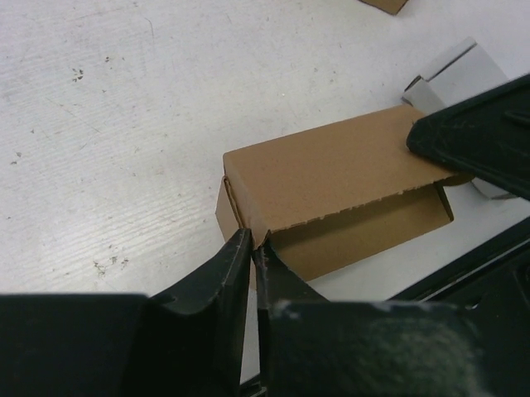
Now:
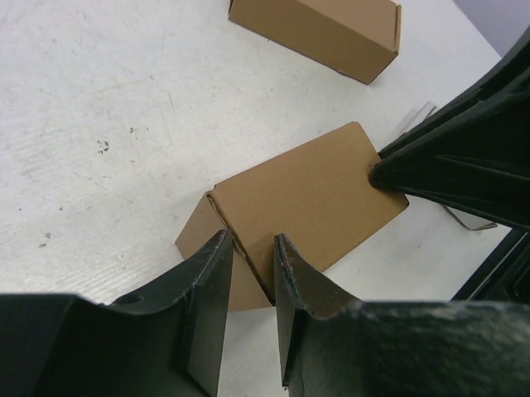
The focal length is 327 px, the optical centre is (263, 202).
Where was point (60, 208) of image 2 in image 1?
[32, 131]
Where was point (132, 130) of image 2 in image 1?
[108, 59]
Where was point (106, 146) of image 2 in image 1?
[80, 75]
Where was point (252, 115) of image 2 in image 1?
[239, 48]
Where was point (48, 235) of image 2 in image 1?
[19, 154]
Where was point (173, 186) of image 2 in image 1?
[140, 118]
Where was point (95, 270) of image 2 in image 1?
[57, 190]
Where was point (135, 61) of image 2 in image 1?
out of view
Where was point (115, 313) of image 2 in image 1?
on the gripper
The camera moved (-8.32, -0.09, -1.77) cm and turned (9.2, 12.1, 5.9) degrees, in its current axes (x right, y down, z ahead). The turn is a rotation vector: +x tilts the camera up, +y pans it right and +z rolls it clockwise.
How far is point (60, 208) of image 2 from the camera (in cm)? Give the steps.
Match in image 1: (32, 131)
Lens distortion: small
Without the rotation = (32, 131) rotated by (-9.2, -12.1, -5.9) degrees = (-91, 208)
Parallax in x = -91 - 60 = -151 px
Pixels from centre = -91 - 263 = -354 px
Depth = (focal length × move right - pixels from centre × move ahead) / parallax = (327 × (-8.32) - (-354) × (-1.77)) / (-151) = (-2720.64 - 626.58) / (-151) = -3347.22 / (-151) = 22.2 cm
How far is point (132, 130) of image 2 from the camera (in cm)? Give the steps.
Match in image 1: (108, 59)
Lens distortion: small
Without the rotation = (108, 59) rotated by (-9.2, -12.1, -5.9) degrees = (11, 124)
Parallax in x = 11 - 132 = -121 px
Pixels from centre = 11 - 263 = -252 px
Depth = (focal length × move right - pixels from centre × move ahead) / parallax = (327 × (-8.32) - (-252) × (-1.77)) / (-121) = (-2720.64 - 446.04) / (-121) = -3166.68 / (-121) = 26.2 cm
